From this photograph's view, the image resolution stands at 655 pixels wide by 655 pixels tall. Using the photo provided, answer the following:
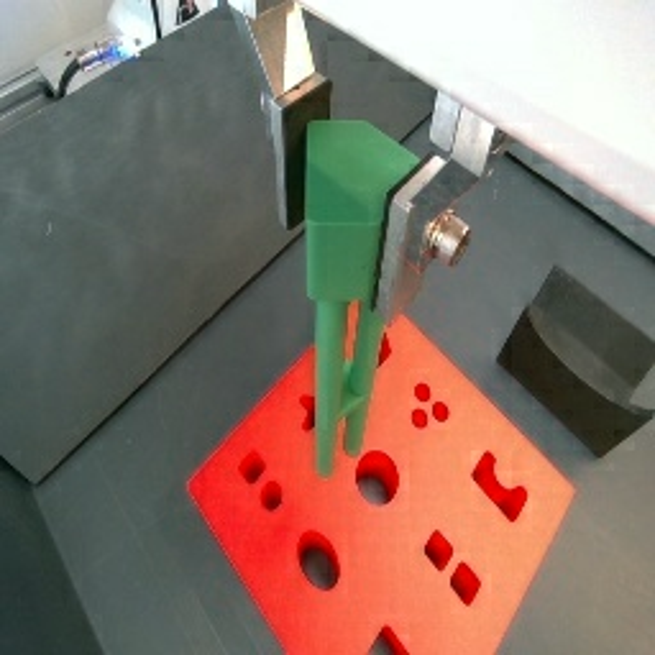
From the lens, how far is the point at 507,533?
0.31 metres

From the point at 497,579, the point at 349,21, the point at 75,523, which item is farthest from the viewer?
the point at 75,523

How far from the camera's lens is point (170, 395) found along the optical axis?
414mm

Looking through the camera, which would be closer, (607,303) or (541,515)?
(541,515)

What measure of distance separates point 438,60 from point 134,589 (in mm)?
379

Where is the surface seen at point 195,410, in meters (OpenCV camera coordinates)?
(-0.126, 0.061, 0.407)

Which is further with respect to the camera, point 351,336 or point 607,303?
point 607,303

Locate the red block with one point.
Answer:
[385, 502]

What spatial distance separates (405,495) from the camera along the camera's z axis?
32.4 centimetres

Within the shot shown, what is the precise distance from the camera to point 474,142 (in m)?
0.10

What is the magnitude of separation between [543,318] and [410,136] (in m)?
0.28

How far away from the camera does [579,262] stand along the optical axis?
0.49 m

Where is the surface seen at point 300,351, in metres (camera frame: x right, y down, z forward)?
(-0.021, 0.017, 0.436)

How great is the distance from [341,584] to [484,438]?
15.3 cm

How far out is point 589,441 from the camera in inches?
15.17

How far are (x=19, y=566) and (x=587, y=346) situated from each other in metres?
0.54

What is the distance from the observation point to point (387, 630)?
0.961ft

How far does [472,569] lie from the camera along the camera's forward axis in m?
0.30
